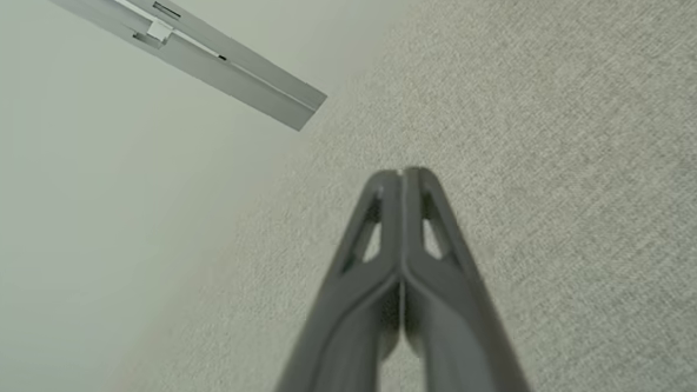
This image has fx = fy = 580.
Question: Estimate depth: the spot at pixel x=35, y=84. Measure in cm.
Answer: Looks like 78.5cm.

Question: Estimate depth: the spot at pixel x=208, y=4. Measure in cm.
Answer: Looks like 74.1cm.

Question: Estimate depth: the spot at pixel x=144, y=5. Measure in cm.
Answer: Looks like 73.4cm.

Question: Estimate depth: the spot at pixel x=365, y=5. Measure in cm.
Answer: Looks like 75.6cm.

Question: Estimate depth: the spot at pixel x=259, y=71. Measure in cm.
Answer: Looks like 80.3cm.

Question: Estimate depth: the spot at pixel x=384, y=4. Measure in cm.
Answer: Looks like 75.5cm.

